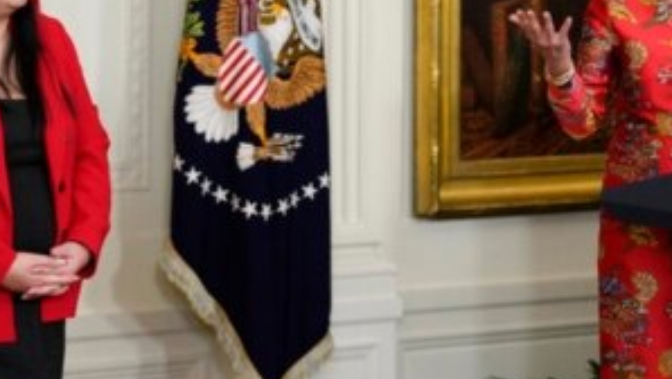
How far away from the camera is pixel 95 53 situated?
22.6 feet

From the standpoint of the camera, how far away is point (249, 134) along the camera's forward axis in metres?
6.88

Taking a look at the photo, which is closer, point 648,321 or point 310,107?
point 648,321

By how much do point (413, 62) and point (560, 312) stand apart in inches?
45.2

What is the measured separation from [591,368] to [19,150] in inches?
150

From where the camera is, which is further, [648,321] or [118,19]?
[118,19]

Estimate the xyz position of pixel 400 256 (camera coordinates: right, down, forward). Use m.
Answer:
(0.23, 0.23, 7.69)

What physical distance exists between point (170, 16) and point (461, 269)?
1.53 meters

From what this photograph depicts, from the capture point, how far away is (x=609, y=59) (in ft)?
16.5

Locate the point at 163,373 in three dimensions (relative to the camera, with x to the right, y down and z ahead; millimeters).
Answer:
(-558, 595, 7093)

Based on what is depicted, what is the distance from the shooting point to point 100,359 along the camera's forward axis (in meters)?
6.94

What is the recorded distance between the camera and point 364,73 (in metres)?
7.46

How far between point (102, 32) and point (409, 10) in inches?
48.5

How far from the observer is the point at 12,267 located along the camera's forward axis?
458 centimetres

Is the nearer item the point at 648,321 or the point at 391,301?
the point at 648,321

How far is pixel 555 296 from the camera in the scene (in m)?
8.05

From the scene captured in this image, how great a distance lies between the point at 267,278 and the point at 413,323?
1.03 m

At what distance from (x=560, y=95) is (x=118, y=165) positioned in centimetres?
241

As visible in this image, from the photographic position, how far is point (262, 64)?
684cm

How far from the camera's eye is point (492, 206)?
7813mm

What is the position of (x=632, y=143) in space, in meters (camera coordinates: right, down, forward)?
(0.68, -0.11, 5.04)
